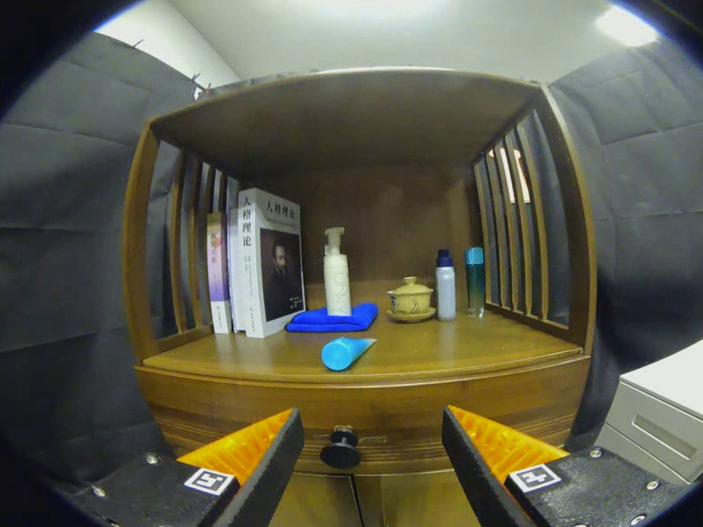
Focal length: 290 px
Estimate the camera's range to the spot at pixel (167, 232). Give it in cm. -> 95.8 cm
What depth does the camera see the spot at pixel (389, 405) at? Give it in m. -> 0.241 m
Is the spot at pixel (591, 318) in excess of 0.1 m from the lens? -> yes
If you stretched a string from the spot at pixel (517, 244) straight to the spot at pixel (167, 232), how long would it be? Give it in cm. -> 112.9 cm
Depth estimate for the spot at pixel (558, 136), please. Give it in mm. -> 238 mm
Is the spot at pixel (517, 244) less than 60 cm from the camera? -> yes
